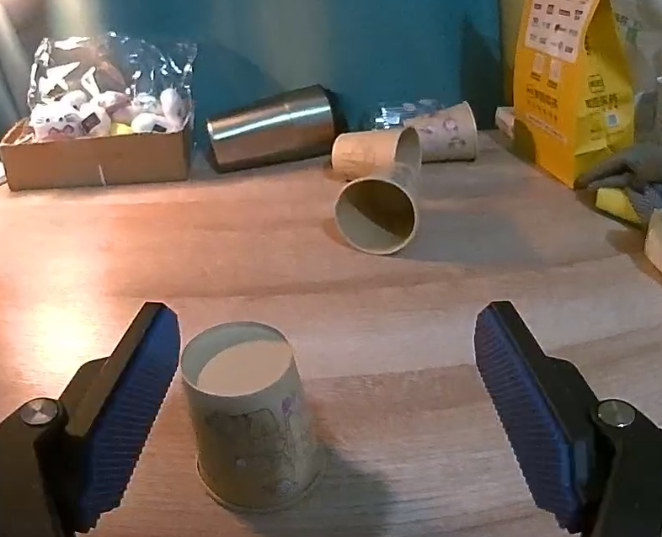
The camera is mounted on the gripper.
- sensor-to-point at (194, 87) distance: 66cm
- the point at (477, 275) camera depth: 42cm
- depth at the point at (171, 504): 25cm
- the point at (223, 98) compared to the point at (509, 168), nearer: the point at (509, 168)
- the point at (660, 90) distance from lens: 48cm
